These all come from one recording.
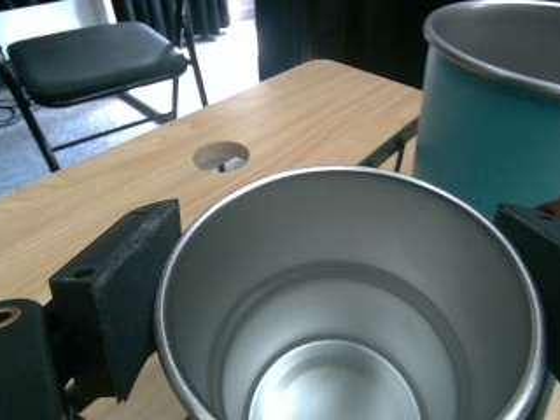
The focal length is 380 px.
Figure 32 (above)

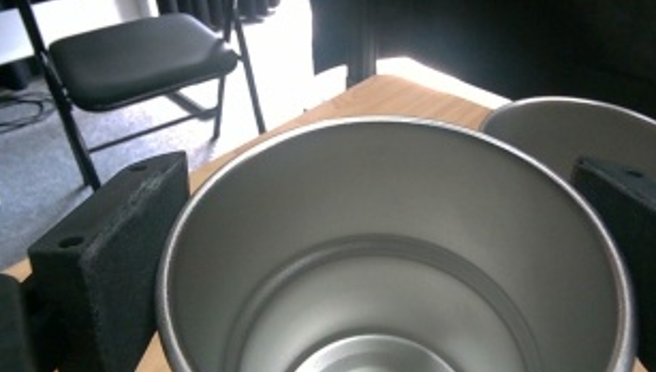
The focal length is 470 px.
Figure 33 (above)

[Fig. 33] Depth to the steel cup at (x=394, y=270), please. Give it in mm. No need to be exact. 113 mm
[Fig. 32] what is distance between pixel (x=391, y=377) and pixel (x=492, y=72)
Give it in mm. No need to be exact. 88 mm
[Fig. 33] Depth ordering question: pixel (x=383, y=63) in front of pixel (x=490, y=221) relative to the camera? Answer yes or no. No
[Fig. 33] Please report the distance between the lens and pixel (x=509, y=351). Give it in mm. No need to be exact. 97 mm
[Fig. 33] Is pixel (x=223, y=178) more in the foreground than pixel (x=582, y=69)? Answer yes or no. Yes
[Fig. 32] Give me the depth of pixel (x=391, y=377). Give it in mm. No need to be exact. 107 mm
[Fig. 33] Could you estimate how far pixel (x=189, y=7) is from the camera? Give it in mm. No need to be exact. 2064 mm
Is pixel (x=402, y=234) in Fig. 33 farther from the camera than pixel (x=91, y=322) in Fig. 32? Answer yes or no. Yes
